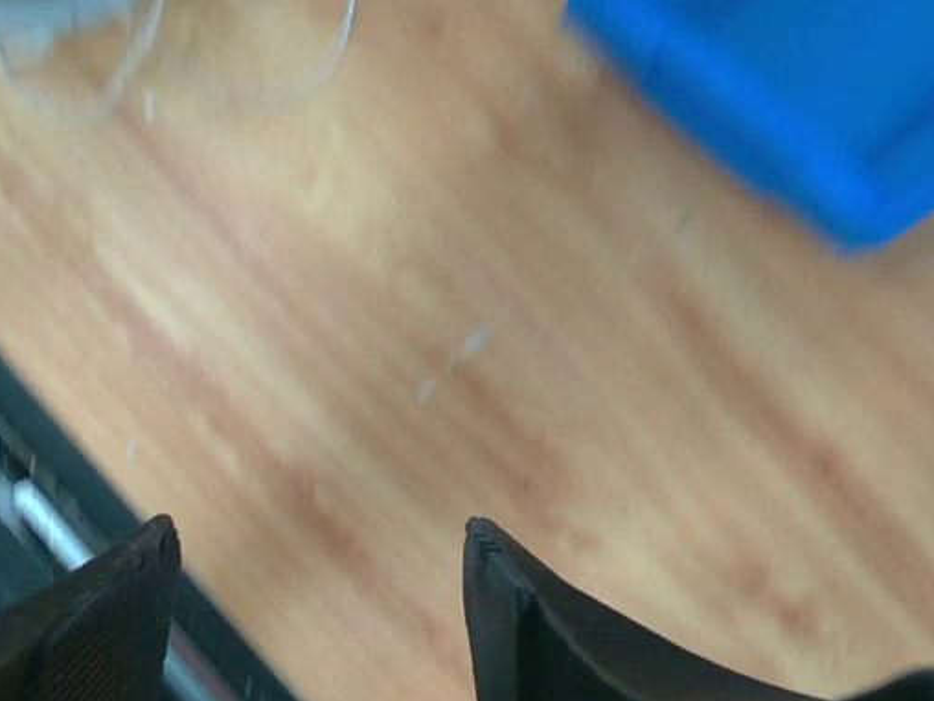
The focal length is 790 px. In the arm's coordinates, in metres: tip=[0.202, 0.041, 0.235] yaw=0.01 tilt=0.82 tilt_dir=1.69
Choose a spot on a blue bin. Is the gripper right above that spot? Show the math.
Blue bin: at (863, 100)
Where the gripper would land: (398, 449)
Error right in the image ≈ 0.198 m
Error up in the image ≈ 0.153 m
Image right, in the arm's axes = (cos(yaw), sin(yaw)) = (cos(0.01), sin(0.01)) = (1.000, 0.010)
Image up, in the arm's axes = (-sin(yaw), cos(yaw)) = (-0.010, 1.000)
Move = error right * image right + error up * image up = 0.198 * (1.000, 0.010) + 0.153 * (-0.010, 1.000) = (0.196, 0.155) m
Target = tip + move = (0.202, 0.041) + (0.196, 0.155) = (0.398, 0.196) m
Length of the move = sqrt(0.196^2 + 0.155^2) = 0.250 m
Lined up (within 0.02 m)? 0.250 >= 0.02, so no
